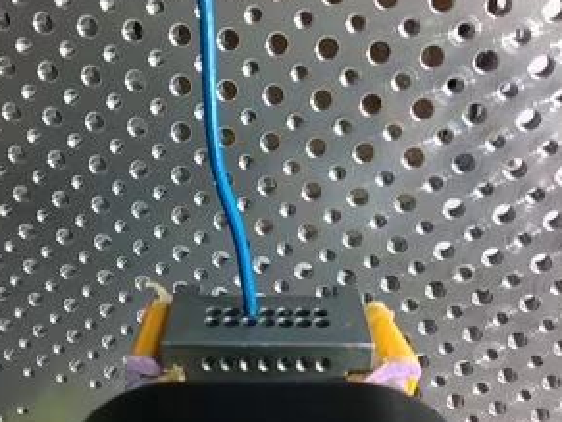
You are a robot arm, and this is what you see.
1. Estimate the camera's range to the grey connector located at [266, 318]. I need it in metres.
~0.116 metres
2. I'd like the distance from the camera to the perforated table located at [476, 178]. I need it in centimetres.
~23.2 centimetres
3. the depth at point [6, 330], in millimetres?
~305 millimetres
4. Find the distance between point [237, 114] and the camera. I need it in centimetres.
~23.8 centimetres
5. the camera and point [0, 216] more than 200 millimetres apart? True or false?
true
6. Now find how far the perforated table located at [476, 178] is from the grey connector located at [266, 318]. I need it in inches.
~5.7 inches
